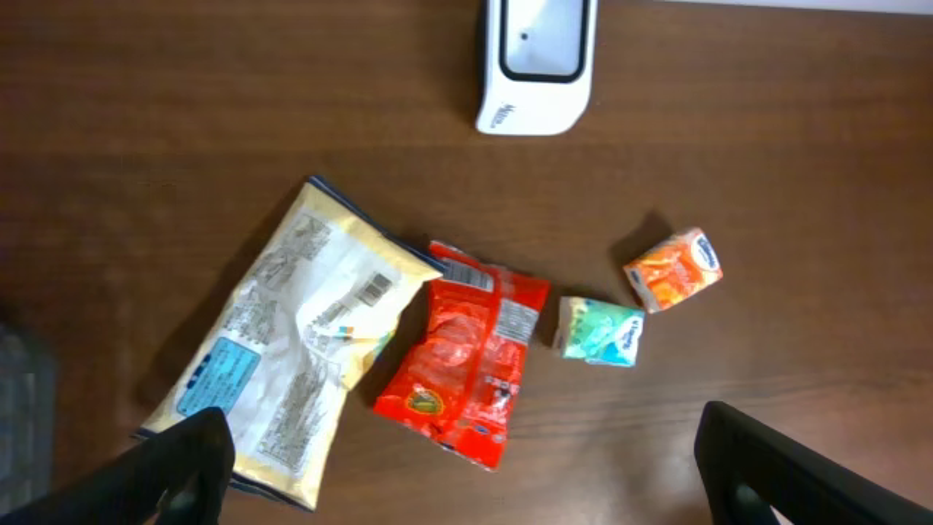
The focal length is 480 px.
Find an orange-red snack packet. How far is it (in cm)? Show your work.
Location: (452, 391)
Edge pixels: (434, 441), (495, 268)
Size in pixels = √((495 − 434)² + (441 − 268)²) = 183 px
Real size ≈ 15.2 cm
Depth = focal length × real size / size in pixels = 480 × 15.2 / 183 = 39.9 cm
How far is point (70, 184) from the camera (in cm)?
35.9
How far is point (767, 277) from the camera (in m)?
0.49
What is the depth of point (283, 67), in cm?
40.0
